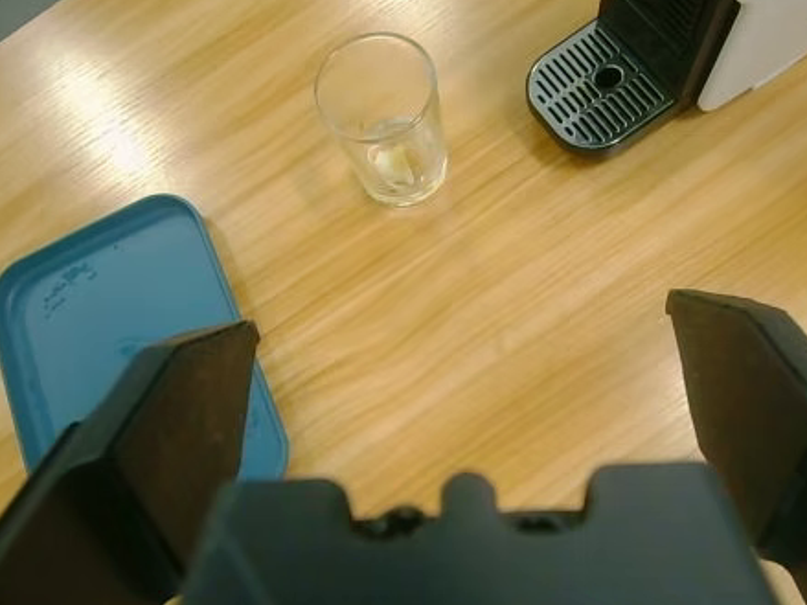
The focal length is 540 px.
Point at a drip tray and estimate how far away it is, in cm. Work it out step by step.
Location: (592, 94)
Edge pixels: (551, 50), (634, 137)
Apparent size = √((634 − 551)² + (137 − 50)²) = 120 px
True size ≈ 8.4 cm
Distance = focal length × true size ÷ apparent size = 540 × 8.4 ÷ 120 = 37.8 cm
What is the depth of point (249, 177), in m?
0.405
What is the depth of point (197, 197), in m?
0.405
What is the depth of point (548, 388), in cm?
35.2
